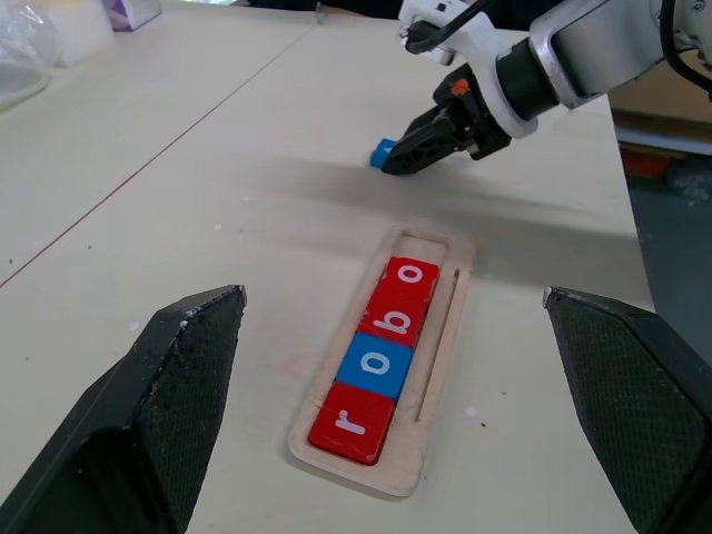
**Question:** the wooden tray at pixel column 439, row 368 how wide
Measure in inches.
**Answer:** The wooden tray at pixel column 439, row 368: about 2.3 inches.

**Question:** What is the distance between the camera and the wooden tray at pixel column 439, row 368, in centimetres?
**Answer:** Around 21.9 centimetres.

